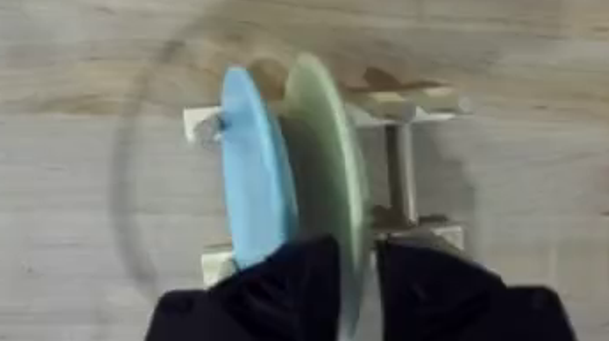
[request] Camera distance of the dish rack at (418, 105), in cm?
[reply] Roughly 30.2 cm.
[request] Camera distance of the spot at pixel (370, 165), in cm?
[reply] Roughly 32.0 cm.
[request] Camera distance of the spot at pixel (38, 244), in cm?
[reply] Roughly 31.1 cm.
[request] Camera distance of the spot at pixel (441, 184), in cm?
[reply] Roughly 32.3 cm.
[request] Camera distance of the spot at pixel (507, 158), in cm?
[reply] Roughly 32.5 cm.
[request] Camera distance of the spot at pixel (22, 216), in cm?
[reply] Roughly 30.9 cm.
